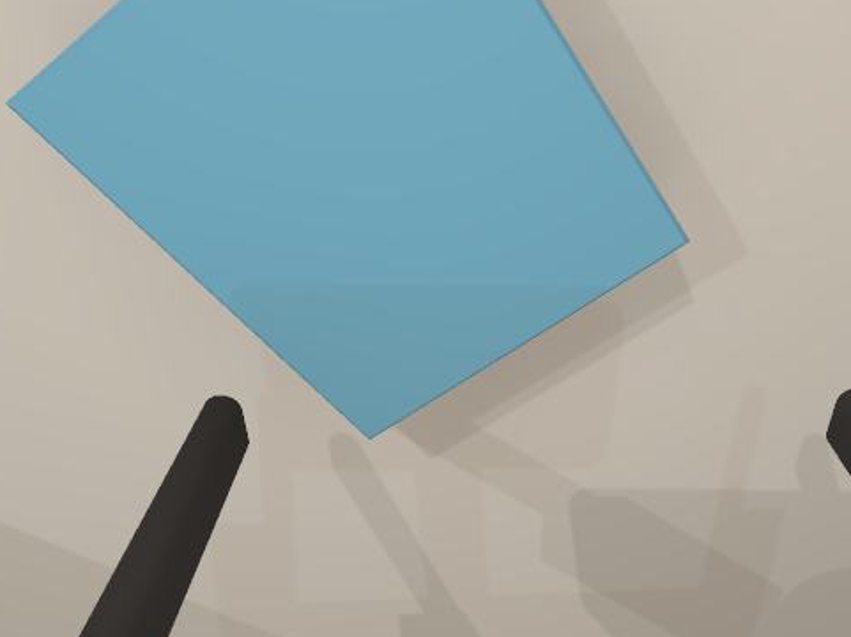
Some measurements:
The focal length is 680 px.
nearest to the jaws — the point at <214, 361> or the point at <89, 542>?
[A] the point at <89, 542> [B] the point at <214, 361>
B
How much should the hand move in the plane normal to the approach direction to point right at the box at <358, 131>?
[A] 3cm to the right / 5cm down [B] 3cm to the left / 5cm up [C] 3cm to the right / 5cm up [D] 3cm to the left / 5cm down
B
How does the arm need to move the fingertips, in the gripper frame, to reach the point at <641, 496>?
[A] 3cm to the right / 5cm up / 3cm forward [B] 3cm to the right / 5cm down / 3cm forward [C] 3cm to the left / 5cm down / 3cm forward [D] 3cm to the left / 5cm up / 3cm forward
B
